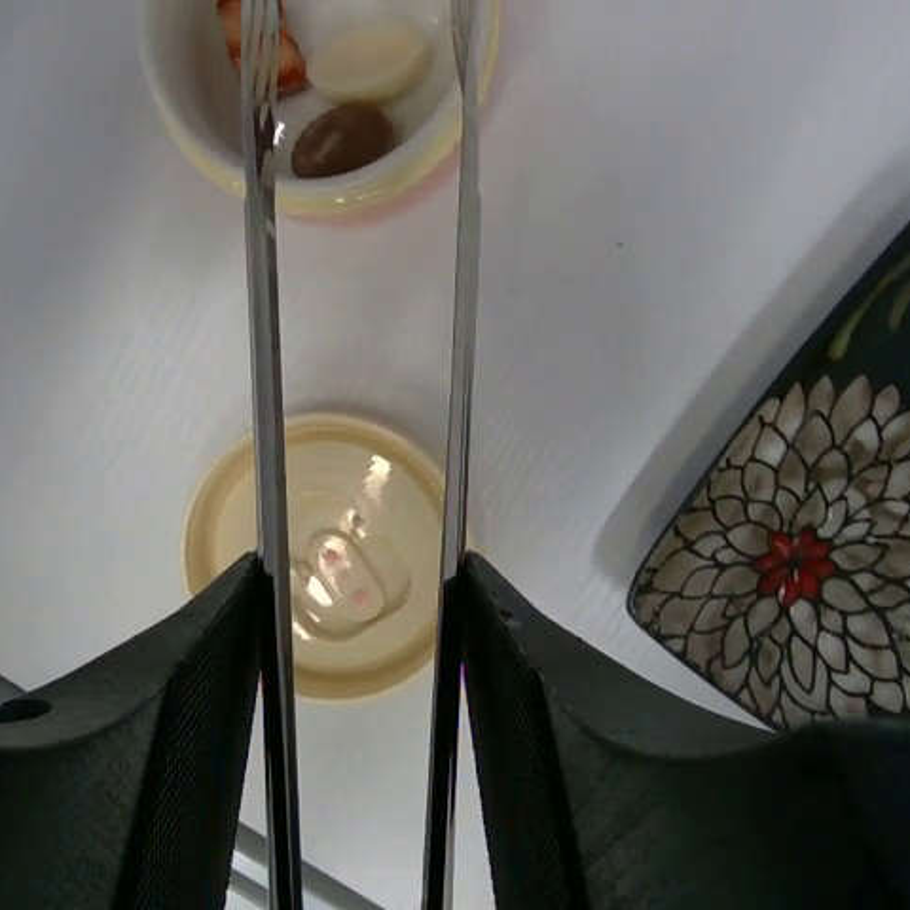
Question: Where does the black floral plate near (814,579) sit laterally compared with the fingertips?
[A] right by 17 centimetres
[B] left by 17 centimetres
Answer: A

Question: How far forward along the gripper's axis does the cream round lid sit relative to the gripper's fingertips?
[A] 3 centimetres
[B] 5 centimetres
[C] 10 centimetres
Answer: C

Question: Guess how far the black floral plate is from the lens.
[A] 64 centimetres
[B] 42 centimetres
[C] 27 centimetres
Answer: C

